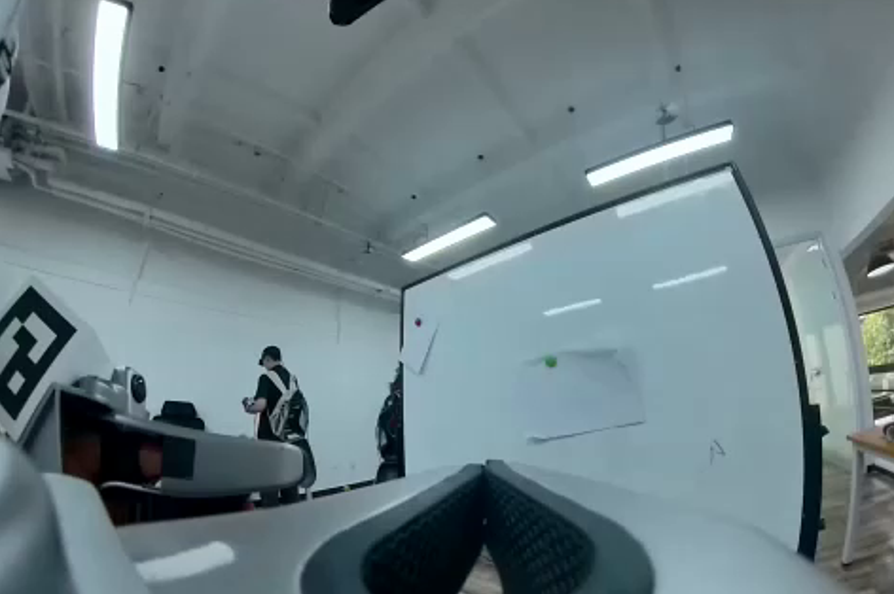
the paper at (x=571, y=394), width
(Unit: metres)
approximately 0.201 m
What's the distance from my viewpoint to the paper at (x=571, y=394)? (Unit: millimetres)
approximately 681 mm
